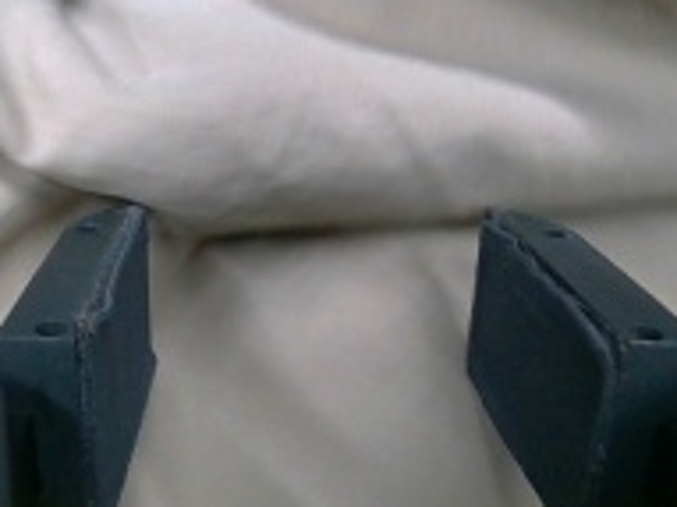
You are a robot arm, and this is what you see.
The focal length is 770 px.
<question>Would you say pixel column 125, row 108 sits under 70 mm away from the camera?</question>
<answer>no</answer>
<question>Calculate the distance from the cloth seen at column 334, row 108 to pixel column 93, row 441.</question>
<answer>73 mm</answer>
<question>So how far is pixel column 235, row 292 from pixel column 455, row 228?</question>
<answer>43 mm</answer>
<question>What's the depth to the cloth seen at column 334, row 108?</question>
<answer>130 mm</answer>
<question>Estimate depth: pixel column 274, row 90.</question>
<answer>128 mm</answer>
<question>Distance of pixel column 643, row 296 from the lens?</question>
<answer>88 mm</answer>
